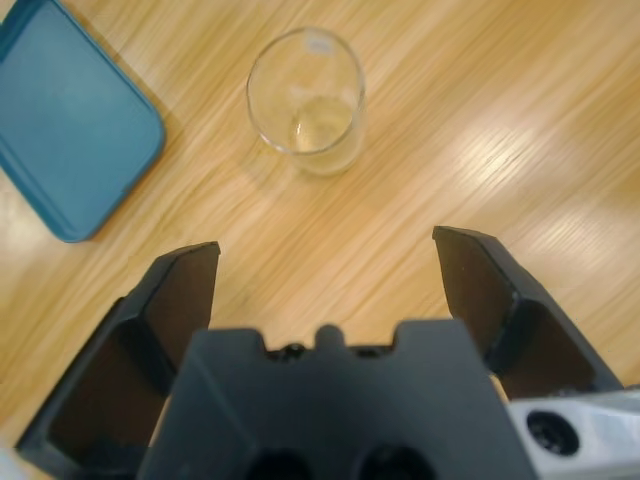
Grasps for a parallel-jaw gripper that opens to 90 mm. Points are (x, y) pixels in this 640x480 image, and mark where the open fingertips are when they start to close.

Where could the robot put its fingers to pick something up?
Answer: [[252, 136], [366, 62]]

